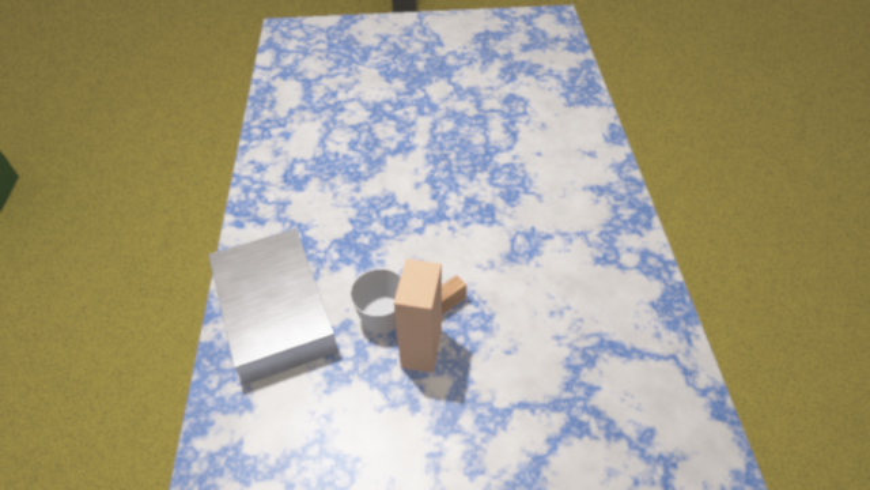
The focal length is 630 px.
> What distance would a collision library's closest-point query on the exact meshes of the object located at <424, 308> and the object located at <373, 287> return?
about 0.7 cm
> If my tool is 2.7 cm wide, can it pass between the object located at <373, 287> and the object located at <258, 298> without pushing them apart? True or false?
true
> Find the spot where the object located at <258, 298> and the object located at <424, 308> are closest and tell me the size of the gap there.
about 11.0 cm
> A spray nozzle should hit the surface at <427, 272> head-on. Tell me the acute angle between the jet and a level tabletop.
about 90°
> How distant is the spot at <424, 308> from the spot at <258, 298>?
about 33.1 cm
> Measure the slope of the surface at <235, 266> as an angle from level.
about 0°
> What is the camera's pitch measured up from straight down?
about 40°
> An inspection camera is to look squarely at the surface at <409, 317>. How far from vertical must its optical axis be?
about 90°
